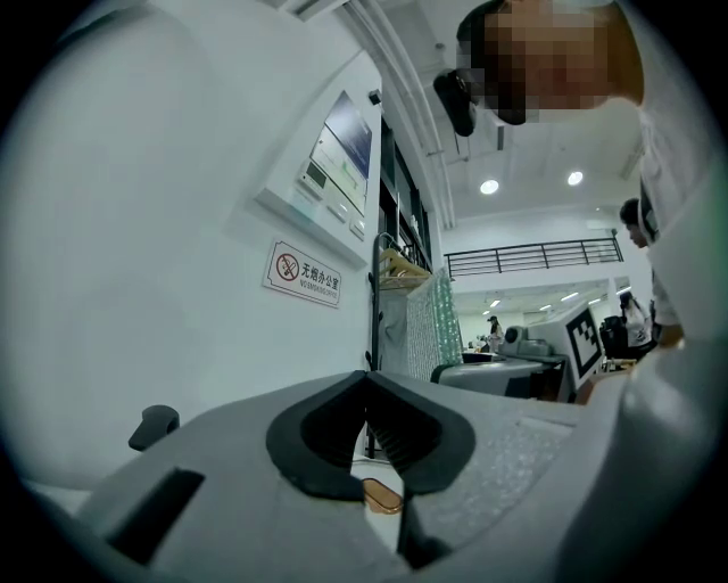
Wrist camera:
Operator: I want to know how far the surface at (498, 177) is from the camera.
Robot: roughly 144.6 inches
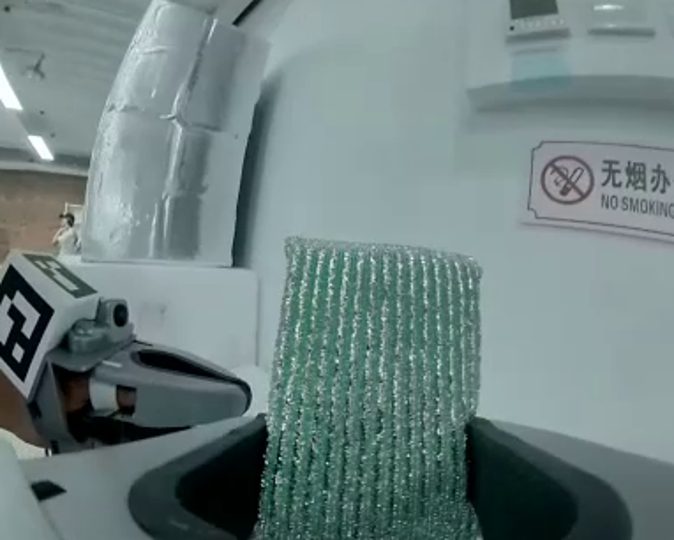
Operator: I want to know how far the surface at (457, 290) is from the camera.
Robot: roughly 3.7 inches
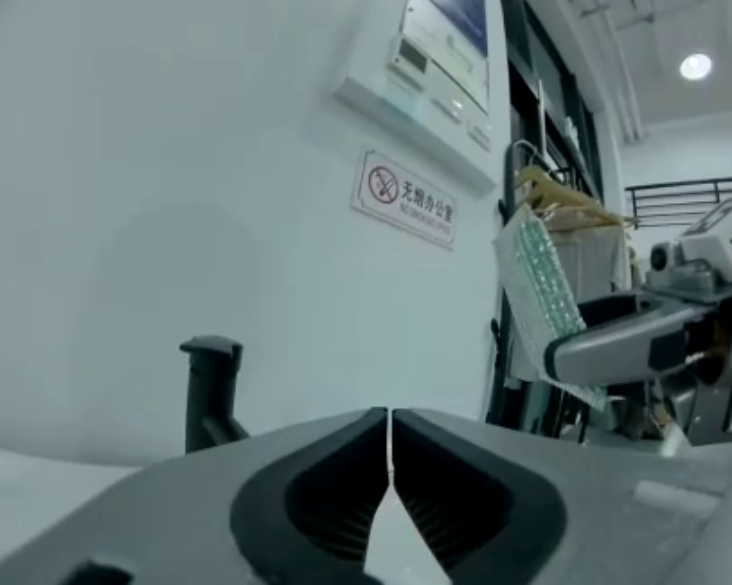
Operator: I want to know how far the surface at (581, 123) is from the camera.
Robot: roughly 106.3 inches
